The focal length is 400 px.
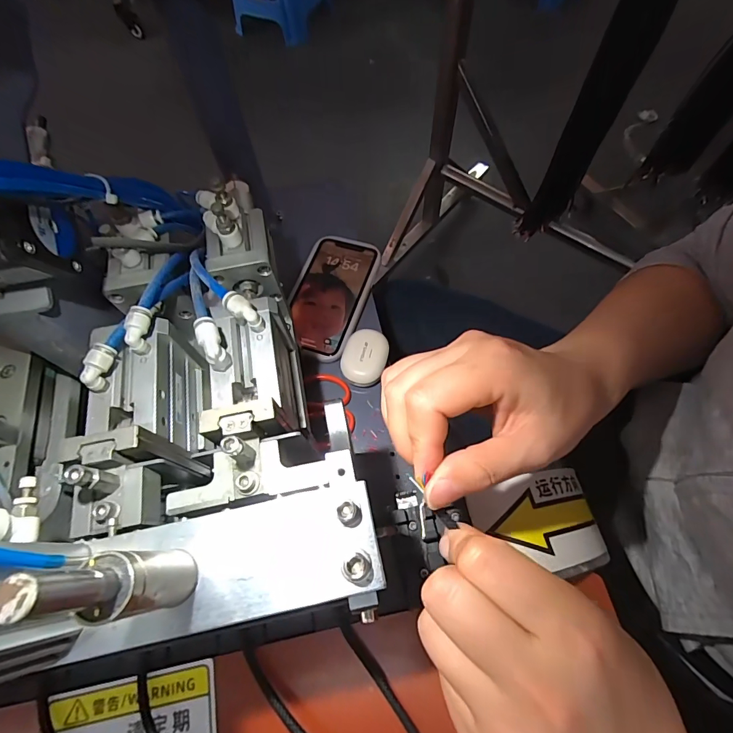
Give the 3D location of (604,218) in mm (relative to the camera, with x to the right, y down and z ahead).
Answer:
(721, -449, 1224)

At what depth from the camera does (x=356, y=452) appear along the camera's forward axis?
0.382 metres

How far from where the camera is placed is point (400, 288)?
592mm

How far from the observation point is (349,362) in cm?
39.9

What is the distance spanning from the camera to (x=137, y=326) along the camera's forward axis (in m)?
0.237

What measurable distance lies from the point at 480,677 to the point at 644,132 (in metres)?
1.913

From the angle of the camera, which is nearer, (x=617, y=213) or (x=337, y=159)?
(x=617, y=213)

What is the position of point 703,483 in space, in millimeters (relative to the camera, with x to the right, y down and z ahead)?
(168, 58, 201)

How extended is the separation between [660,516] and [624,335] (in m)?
0.113

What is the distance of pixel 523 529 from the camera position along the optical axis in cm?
21.7

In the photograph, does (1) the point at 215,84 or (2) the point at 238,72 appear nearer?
(1) the point at 215,84

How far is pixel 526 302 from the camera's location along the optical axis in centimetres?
129.2

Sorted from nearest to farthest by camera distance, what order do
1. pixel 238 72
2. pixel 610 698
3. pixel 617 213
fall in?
pixel 610 698 → pixel 617 213 → pixel 238 72

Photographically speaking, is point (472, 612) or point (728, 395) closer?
point (472, 612)

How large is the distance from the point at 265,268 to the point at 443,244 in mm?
1091

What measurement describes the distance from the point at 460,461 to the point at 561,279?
1.245 m

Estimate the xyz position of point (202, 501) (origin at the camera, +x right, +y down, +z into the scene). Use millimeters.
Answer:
(-82, 68, 204)

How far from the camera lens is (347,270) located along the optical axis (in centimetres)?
46.0

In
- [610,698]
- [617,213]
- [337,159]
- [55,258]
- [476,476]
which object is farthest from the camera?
[337,159]

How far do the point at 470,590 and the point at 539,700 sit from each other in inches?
1.34

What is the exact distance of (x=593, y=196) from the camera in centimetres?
116.6

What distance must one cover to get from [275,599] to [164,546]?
0.159ft

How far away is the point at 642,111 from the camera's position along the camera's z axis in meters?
1.446
